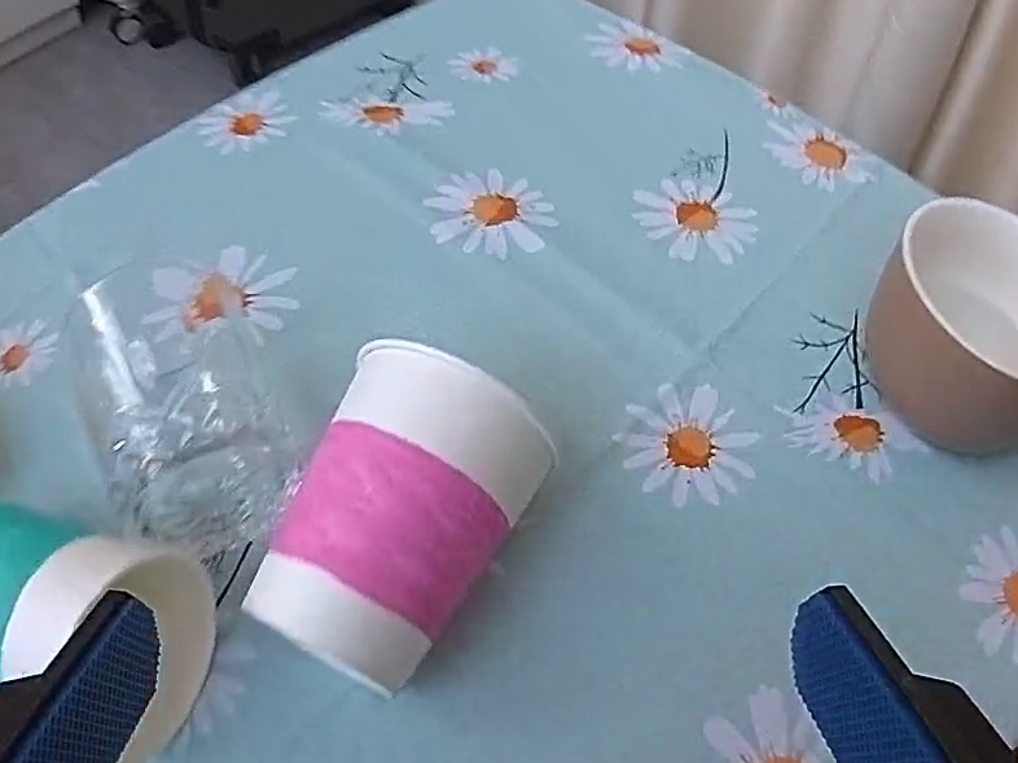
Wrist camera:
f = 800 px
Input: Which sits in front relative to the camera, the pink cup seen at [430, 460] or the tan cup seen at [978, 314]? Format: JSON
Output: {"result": "pink cup"}
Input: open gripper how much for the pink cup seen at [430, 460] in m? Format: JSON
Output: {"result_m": 0.060}
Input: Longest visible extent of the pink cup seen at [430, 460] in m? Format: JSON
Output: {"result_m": 0.092}
